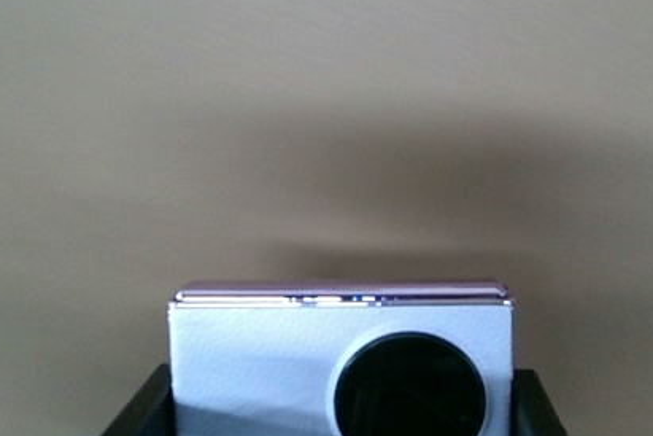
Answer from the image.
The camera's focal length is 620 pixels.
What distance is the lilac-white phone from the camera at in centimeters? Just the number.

12.9

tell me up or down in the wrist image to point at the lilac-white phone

up

